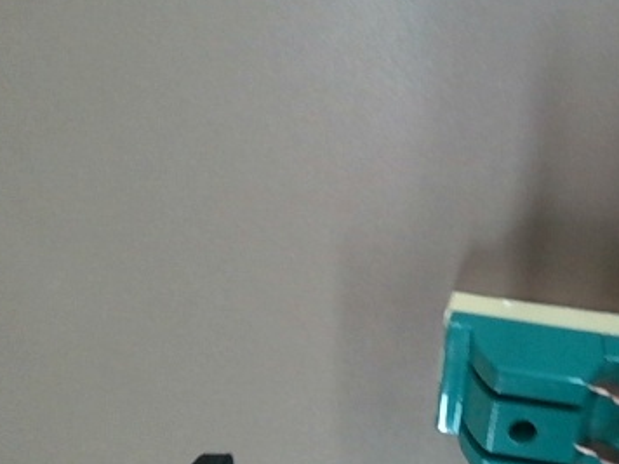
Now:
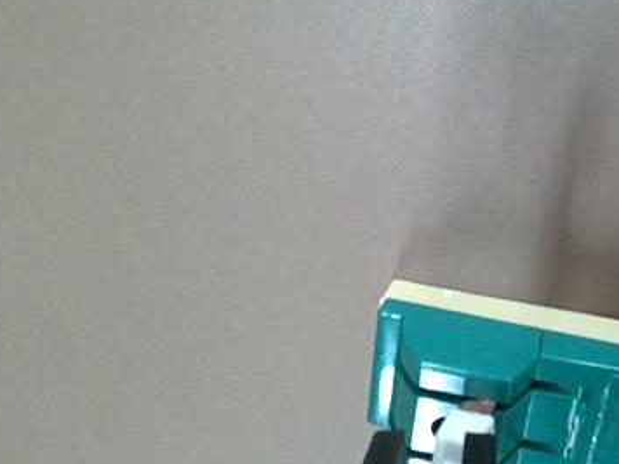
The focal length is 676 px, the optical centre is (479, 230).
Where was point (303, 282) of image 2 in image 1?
[366, 298]
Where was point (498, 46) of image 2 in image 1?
[552, 69]
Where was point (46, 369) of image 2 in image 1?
[110, 392]
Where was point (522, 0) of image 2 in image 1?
[575, 26]
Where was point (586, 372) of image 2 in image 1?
out of view
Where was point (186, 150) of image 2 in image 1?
[251, 176]
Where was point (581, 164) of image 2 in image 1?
out of view
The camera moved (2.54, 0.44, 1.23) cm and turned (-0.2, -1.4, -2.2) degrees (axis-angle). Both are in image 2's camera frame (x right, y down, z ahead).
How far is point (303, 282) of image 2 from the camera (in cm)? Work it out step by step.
Same point in image 1: (366, 298)
Lens distortion: small
Without the rotation = (366, 298) rotated by (0.2, 1.4, 2.2) degrees = (380, 291)
Disparity in x = 380 − 303 = 77 px
Pixels from centre = 380 − 479 = -99 px
Depth = (focal length × move right − pixels from centre × move ahead) / disparity = (676 × 2.54 − (-99) × 1.23) / 77 = (1717.04 − (-121.77)) / 77 = 1838.81 / 77 = 23.9 cm
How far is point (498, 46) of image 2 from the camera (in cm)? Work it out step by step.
Same point in image 1: (552, 69)
Lens distortion: small
Without the rotation = (552, 69) rotated by (0.2, 1.4, 2.2) degrees = (575, 69)
Disparity in x = 575 − 498 = 77 px
Pixels from centre = 575 − 479 = 96 px
Depth = (focal length × move right − pixels from centre × move ahead) / disparity = (676 × 2.54 − 96 × 1.23) / 77 = (1717.04 − 118.08) / 77 = 1598.96 / 77 = 20.8 cm
